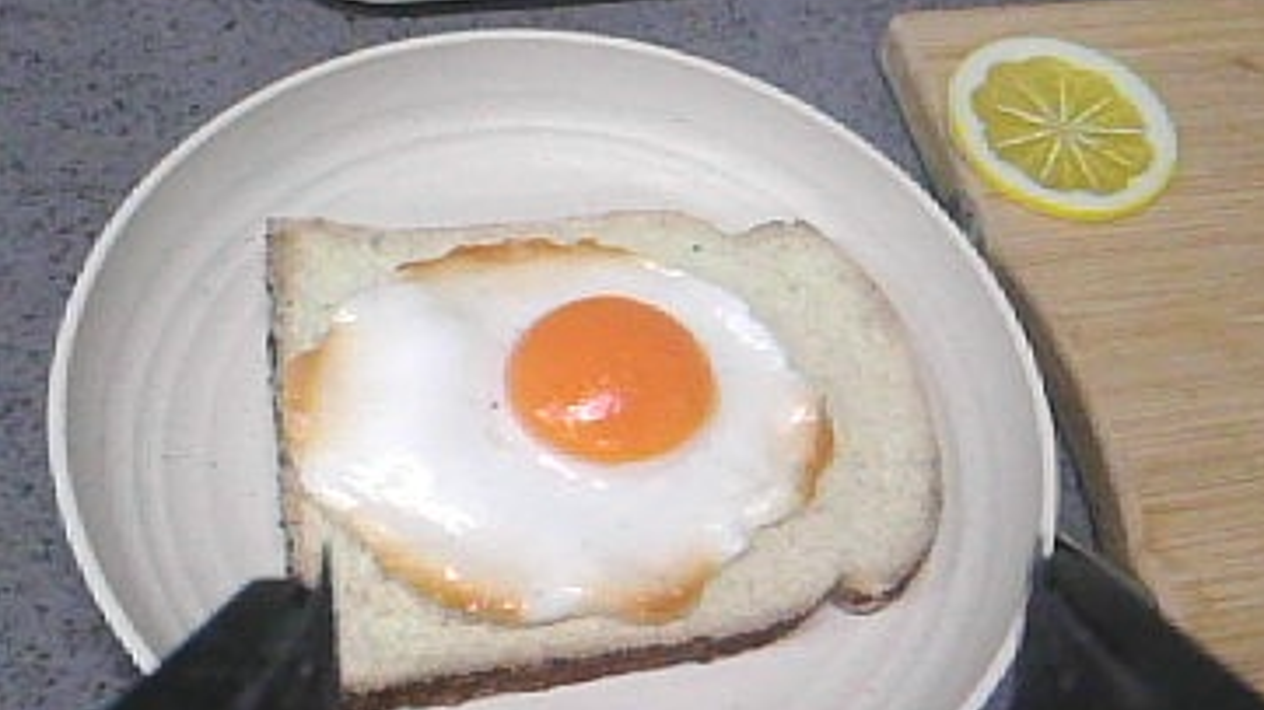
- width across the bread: 13.2 centimeters
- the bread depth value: 33.9 centimeters
